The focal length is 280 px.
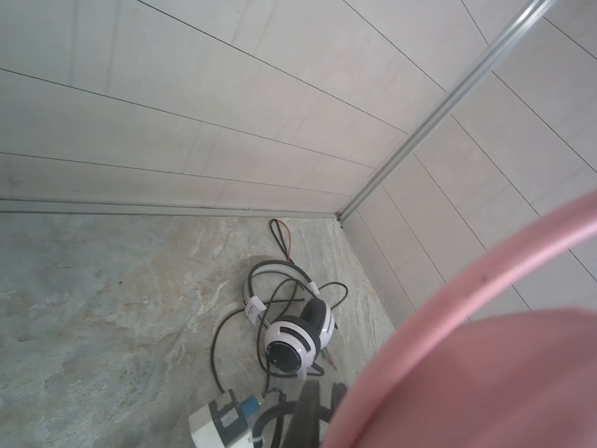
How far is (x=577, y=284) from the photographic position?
0.540 metres

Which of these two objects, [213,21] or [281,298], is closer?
[213,21]

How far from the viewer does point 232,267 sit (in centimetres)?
60.8

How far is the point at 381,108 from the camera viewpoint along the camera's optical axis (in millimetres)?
669

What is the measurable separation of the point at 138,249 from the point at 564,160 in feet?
2.858

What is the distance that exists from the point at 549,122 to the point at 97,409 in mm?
937

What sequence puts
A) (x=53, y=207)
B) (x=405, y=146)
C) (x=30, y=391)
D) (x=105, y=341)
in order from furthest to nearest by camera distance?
1. (x=405, y=146)
2. (x=53, y=207)
3. (x=105, y=341)
4. (x=30, y=391)

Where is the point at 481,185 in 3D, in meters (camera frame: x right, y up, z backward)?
(0.466, 0.089, -0.676)

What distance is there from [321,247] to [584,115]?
648 mm

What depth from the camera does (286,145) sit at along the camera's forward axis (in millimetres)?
646

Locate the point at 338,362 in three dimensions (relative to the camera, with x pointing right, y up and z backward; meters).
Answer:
(0.091, -0.289, -0.607)

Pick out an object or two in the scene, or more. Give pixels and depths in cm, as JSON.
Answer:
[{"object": "white-and-black headphones", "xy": [297, 336], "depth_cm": 48.0}]

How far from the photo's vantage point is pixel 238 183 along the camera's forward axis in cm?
67.8

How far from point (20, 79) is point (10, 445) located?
0.393m

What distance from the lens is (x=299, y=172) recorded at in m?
0.740

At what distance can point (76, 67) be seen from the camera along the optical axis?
0.388 meters

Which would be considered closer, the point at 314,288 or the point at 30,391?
the point at 30,391

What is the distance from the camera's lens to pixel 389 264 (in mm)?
871
